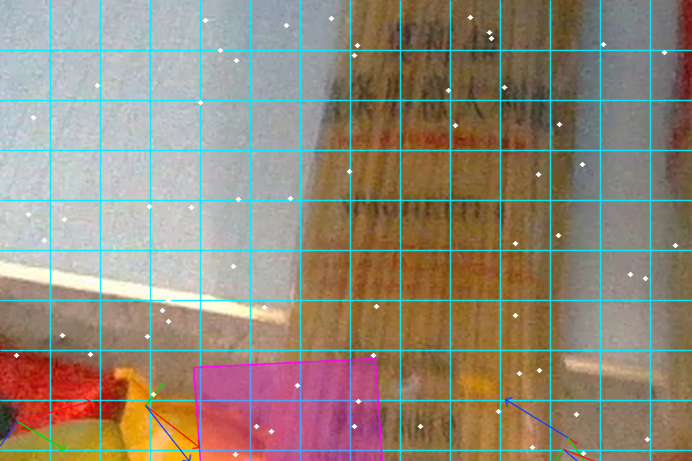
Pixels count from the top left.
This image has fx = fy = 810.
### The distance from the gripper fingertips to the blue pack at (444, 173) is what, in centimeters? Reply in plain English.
About 13.4 centimetres.

